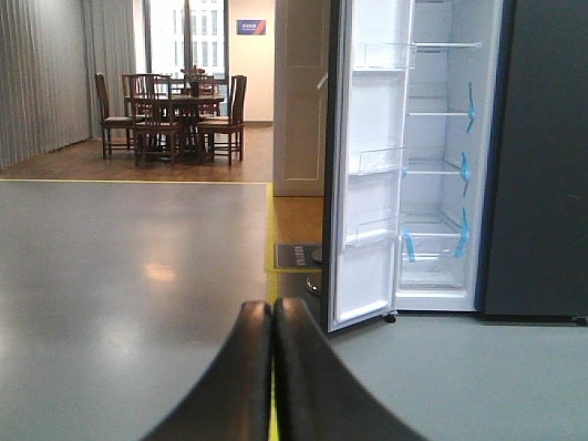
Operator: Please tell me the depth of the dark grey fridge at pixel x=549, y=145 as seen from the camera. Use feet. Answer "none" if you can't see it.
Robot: About 7.0 ft.
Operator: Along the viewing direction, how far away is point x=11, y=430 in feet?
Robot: About 5.0 ft.
